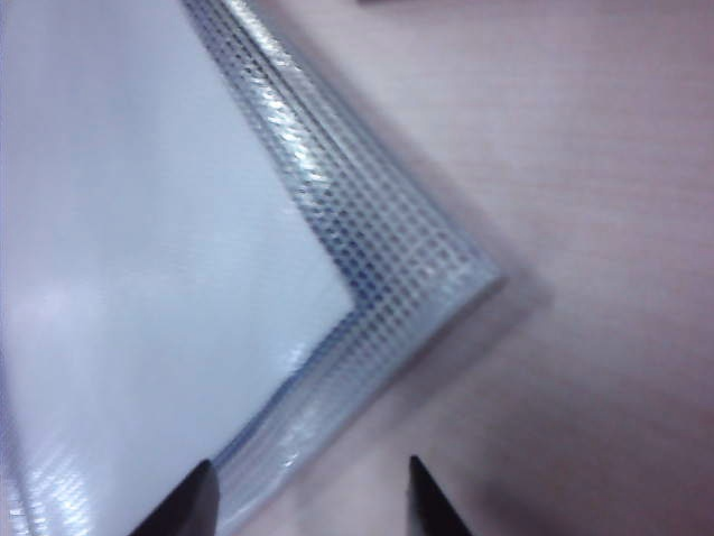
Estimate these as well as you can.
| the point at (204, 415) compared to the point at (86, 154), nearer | The point at (204, 415) |
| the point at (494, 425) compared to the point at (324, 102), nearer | The point at (494, 425) |
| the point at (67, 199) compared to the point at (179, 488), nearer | The point at (179, 488) |
